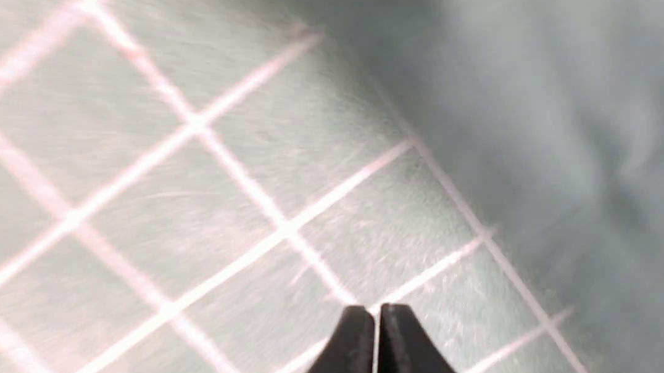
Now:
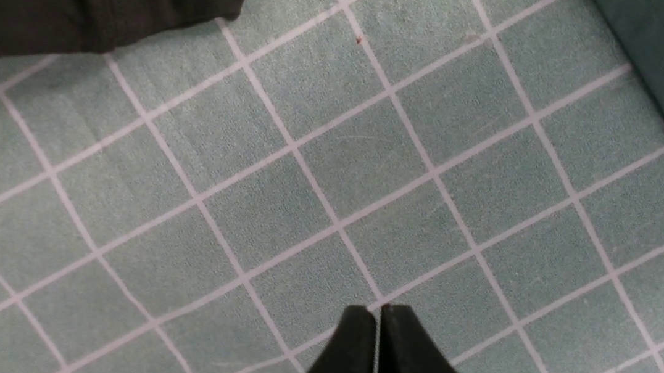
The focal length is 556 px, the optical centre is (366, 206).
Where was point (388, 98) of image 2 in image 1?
[196, 135]
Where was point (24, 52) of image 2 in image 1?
out of view
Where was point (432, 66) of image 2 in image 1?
[251, 82]
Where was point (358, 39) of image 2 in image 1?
[125, 52]
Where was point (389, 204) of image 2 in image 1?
[233, 277]
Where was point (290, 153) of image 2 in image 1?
[76, 229]
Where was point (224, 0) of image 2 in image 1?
out of view
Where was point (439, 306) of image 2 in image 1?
out of view
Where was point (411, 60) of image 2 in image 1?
[218, 77]
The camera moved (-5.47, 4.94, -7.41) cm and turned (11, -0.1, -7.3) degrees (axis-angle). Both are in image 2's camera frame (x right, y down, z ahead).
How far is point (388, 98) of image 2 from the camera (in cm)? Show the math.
Match in image 1: (196, 135)
Lens distortion: small
With the camera's turn undone = (196, 135) rotated by (-11, 0.1, 7.3) degrees = (202, 221)
Disparity in x = 202 − 388 = -186 px
Pixels from centre = 202 − 366 = -164 px
Depth = (focal length × move right − pixels from centre × move ahead) ÷ disparity = (556 × (-5.47) − (-164) × (-7.41)) ÷ (-186) = (-3041.32 − 1215.24) ÷ (-186) = -4256.56 ÷ (-186) = 22.9 cm
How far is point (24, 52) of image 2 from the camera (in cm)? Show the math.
Match in image 1: out of view, so can't triangulate
Depth ≈ 19.4 cm
